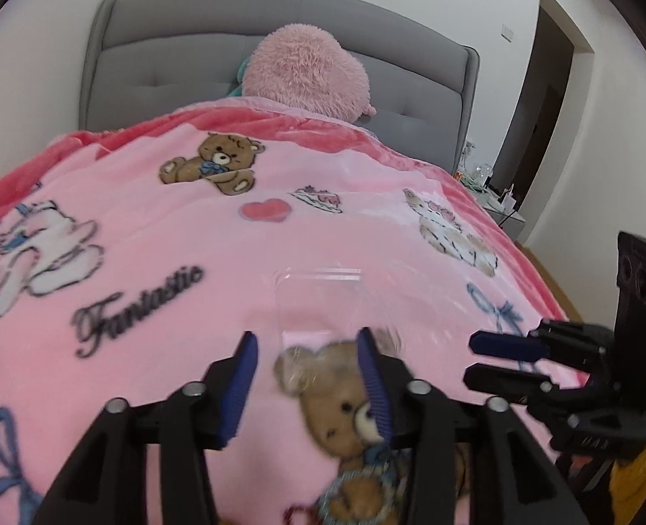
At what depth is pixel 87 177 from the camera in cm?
33.8

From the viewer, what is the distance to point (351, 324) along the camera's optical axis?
11.40 inches

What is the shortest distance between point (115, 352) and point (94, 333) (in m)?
0.03

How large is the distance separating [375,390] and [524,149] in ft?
14.47

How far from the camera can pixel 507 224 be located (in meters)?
1.07

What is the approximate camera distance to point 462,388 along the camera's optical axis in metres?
0.24

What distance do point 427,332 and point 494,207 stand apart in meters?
1.04

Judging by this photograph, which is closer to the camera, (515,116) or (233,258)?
(233,258)

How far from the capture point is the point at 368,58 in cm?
76.2

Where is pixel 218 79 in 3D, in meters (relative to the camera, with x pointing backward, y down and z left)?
(-0.671, -0.585, 0.320)

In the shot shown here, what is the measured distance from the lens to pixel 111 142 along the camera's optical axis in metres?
0.44

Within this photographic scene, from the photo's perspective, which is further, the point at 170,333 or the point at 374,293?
the point at 374,293

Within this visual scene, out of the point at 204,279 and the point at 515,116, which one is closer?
the point at 204,279

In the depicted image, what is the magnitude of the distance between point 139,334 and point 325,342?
0.18 metres

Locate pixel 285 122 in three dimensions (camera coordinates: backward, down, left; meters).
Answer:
(-0.604, -0.349, 0.090)

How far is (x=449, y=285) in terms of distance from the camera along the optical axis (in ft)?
1.22

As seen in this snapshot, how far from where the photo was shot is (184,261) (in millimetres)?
281

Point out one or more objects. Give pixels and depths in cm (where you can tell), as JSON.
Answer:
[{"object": "clear plastic box", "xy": [320, 301]}, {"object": "dark doorway", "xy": [551, 87]}, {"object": "pink cartoon blanket", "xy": [182, 224], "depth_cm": 32.7}, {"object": "fluffy pink pillow", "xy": [309, 74], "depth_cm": 62.8}, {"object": "grey headboard", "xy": [173, 61], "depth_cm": 60.3}]
